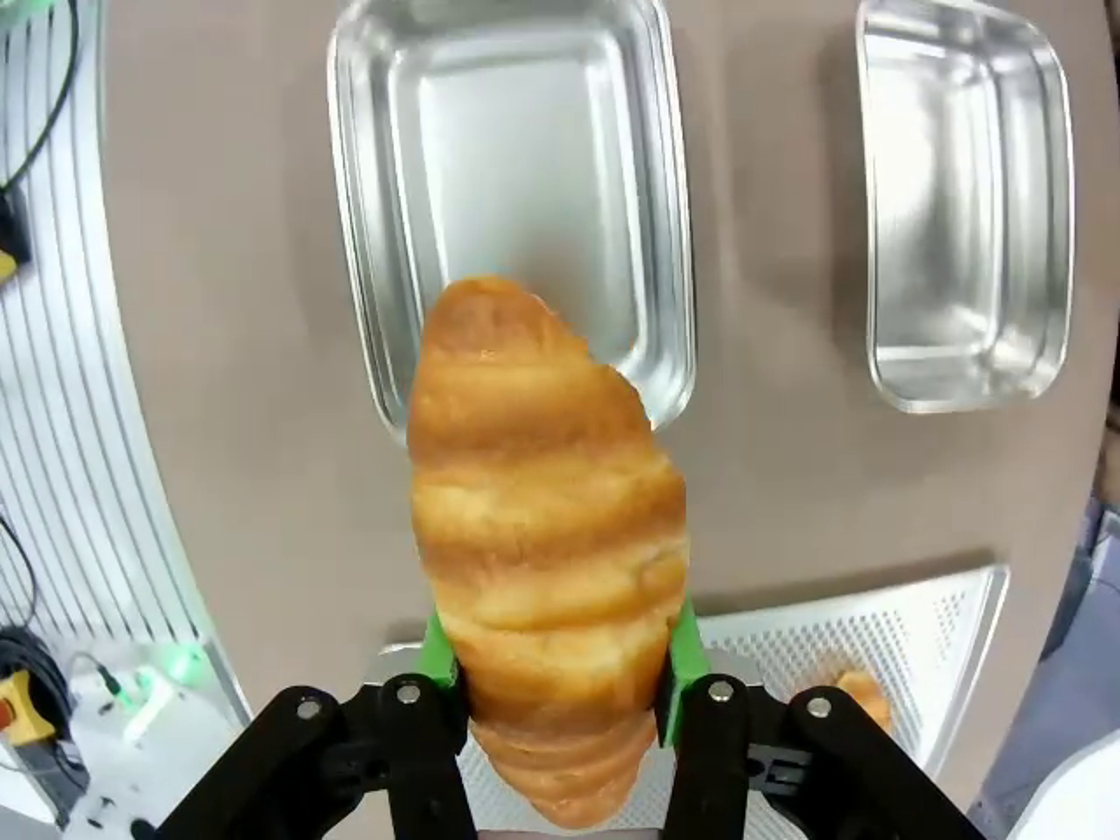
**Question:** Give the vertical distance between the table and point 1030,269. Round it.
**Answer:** around 0.03 m

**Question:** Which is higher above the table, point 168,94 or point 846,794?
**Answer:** point 846,794

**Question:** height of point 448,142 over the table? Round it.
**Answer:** around 0.00 m

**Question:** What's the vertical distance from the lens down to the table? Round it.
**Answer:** around 0.29 m

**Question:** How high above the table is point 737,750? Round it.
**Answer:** around 0.23 m

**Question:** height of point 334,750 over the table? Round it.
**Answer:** around 0.22 m

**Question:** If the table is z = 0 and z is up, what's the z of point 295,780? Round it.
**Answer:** around 0.23 m

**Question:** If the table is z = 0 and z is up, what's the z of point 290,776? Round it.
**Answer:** around 0.23 m

